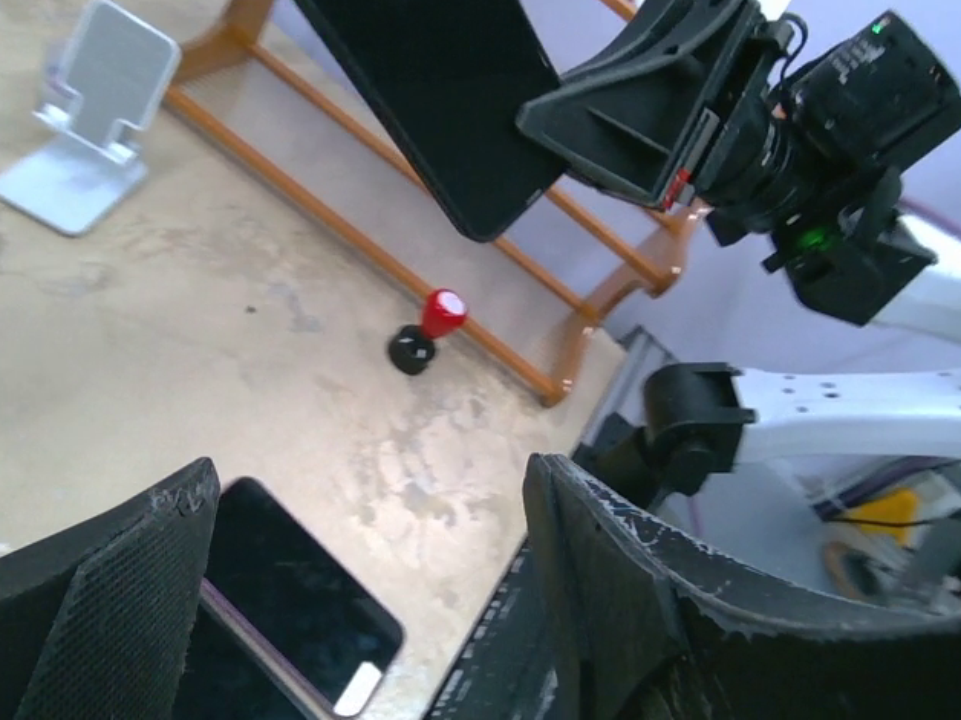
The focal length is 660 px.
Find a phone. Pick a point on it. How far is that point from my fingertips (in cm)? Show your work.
Where the fingertips would meet: at (383, 470), depth: about 14.8 cm
Phone: at (285, 583), depth: about 38.8 cm
Ahead = object depth - fingertip depth = 38.8 - 14.8 = 24.0 cm
Right of the fingertips: about -7.1 cm
Down from the fingertips: about 10.7 cm
Distance = sqrt(ahead^2 + right^2 + down^2) = sqrt(24.0^2 + (-7.1)^2 + 10.7^2) = 27.2 cm
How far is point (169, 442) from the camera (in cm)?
41.1
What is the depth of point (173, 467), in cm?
40.3
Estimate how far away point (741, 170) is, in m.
0.325
